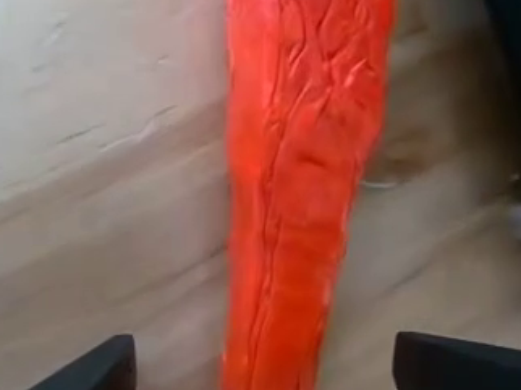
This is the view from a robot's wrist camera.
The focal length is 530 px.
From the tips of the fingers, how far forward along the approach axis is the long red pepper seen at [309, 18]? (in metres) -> 0.018 m.
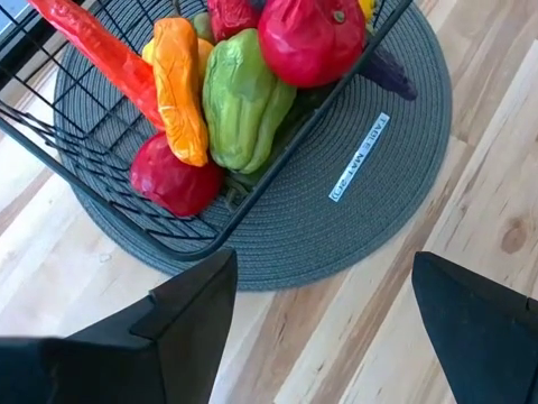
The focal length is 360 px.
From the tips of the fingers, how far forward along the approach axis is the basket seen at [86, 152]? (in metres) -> 0.225 m.
